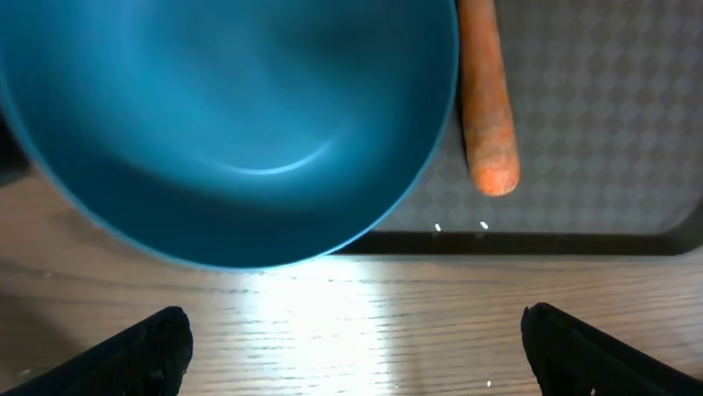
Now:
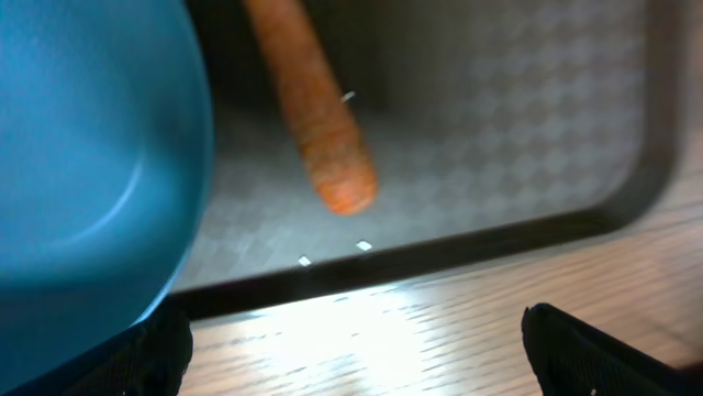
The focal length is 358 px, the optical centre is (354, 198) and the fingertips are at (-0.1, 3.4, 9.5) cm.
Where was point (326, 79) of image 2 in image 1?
[507, 93]
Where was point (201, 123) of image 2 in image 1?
[441, 114]
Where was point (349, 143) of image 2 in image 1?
[512, 143]
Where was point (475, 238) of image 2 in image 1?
[563, 238]
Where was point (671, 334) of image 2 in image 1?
[691, 351]
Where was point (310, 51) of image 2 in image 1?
[502, 71]
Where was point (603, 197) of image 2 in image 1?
[666, 230]
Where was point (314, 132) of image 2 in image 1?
[492, 130]
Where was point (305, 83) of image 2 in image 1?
[495, 93]
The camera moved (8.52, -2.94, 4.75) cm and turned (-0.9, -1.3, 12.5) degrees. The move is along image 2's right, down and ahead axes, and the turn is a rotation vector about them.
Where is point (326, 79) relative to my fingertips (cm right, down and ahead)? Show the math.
Same point in image 1: (507, 93)
Lens distortion: small
Without the rotation = (507, 93) rotated by (0.9, 1.3, -12.5) degrees = (490, 54)
Parallax in x = 490 − 326 = 164 px
Pixels from centre = 490 − 354 = 136 px
Depth = (focal length × move right − pixels from centre × move ahead) ÷ parallax = (358 × 8.52 − 136 × 4.75) ÷ 164 = (3050.16 − 646) ÷ 164 = 2404.16 ÷ 164 = 14.7 cm
Right of the camera = (x − centre x) × depth ÷ focal length = (326 − 354) × 14.7 ÷ 358 = -1.1 cm
Down from the camera = (y − centre y) × depth ÷ focal length = (79 − 198) × 14.7 ÷ 358 = -4.9 cm
From the fingertips = (right, down, depth) − fingertips = (-1.1, -4.9, 14.7) − (-0.1, 3.4, 9.5) = (-1.0, -8.3, 5.2) cm
Would the fingertips close on that exact spot? no
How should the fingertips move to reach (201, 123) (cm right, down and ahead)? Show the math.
Same point in image 1: (441, 114)
Lens distortion: small
Without the rotation = (441, 114) rotated by (0.9, 1.3, -12.5) degrees = (429, 90)
Parallax in x = 429 − 201 = 228 px
Pixels from centre = 429 − 354 = 75 px
Depth = (focal length × move right − pixels from centre × move ahead) ÷ parallax = (358 × 8.52 − 75 × 4.75) ÷ 228 = (3050.16 − 356.25) ÷ 228 = 2693.91 ÷ 228 = 11.8 cm
Right of the camera = (x − centre x) × depth ÷ focal length = (201 − 354) × 11.8 ÷ 358 = -5.0 cm
Down from the camera = (y − centre y) × depth ÷ focal length = (123 − 198) × 11.8 ÷ 358 = -2.5 cm
From the fingertips = (right, down, depth) − fingertips = (-5.0, -2.5, 11.8) − (-0.1, 3.4, 9.5) = (-4.9, -5.9, 2.3) cm
Would the fingertips close on that exact spot? no
